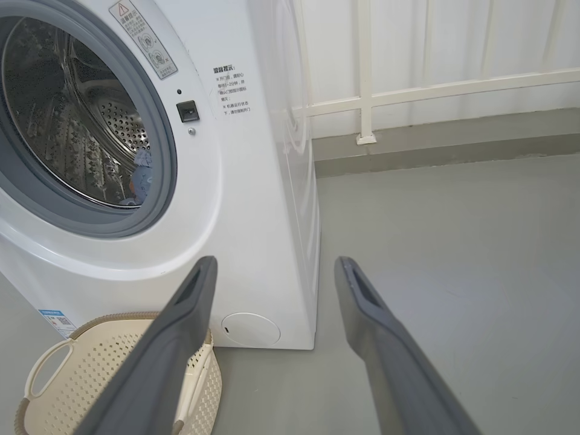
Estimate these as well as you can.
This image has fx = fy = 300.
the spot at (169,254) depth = 44.8 cm
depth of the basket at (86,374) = 48.8 cm
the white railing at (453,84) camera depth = 101.7 cm
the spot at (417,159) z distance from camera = 106.5 cm
